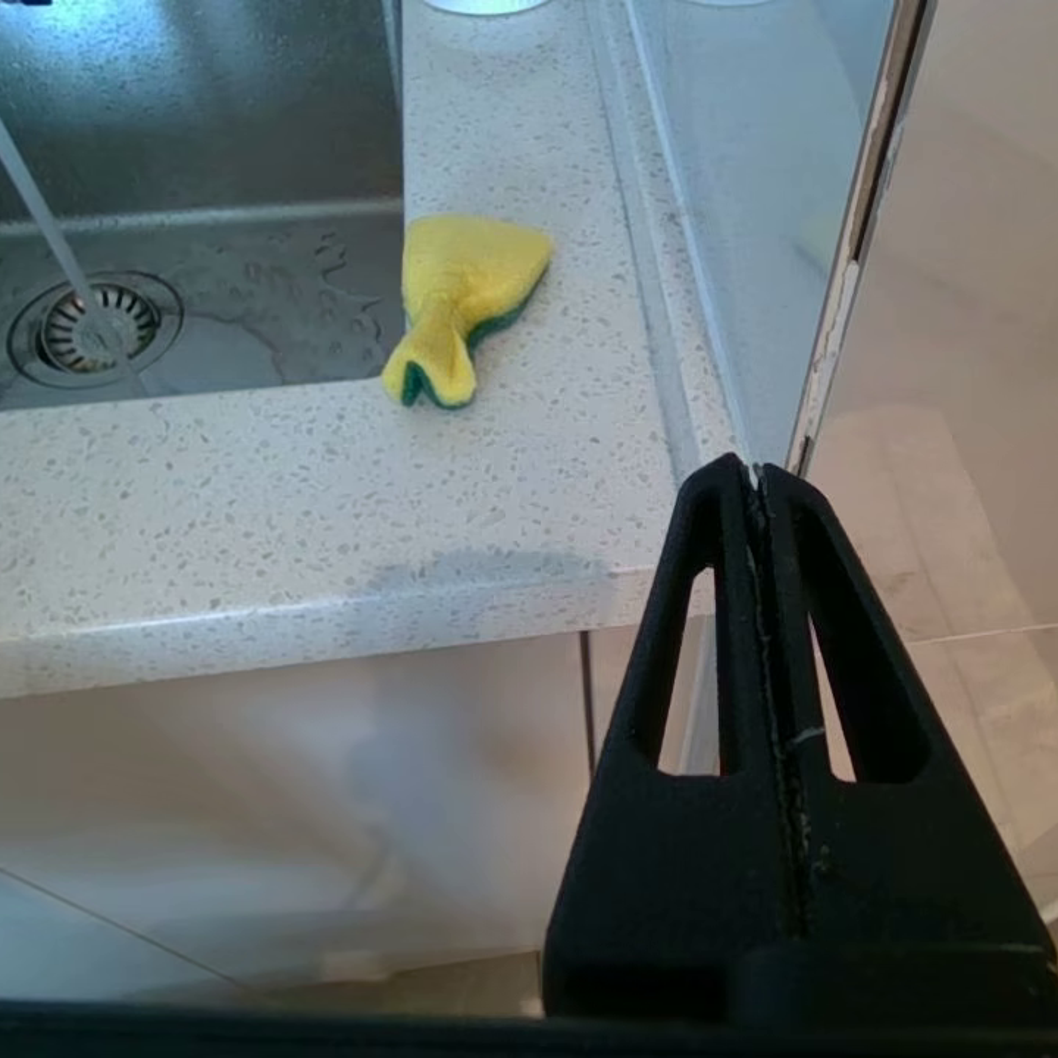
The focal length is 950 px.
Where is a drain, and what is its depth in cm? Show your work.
Pixel: (66, 343)
Edges: (11, 355), (181, 305)
Size in pixels = √((181 − 11)² + (355 − 305)²) = 177 px
Actual size ≈ 12.6 cm
Distance from the camera = focal length × actual size / size in pixels = 950 × 12.6 / 177 = 67.6 cm
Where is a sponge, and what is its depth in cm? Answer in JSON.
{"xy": [478, 259], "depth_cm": 34.9}
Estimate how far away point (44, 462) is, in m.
0.32
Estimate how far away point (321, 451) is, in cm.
32.7
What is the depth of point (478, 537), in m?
0.31
